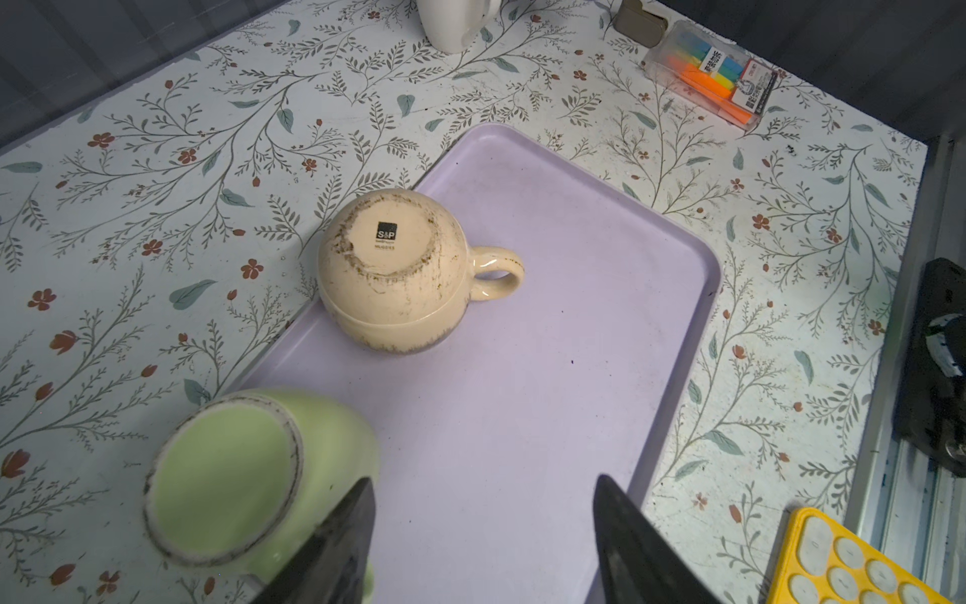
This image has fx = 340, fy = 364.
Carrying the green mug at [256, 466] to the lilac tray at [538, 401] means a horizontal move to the right in the frame.
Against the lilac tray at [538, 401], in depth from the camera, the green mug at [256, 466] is closer.
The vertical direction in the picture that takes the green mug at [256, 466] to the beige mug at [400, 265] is up.
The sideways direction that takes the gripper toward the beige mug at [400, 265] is left.
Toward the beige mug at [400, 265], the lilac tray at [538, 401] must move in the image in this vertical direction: up.
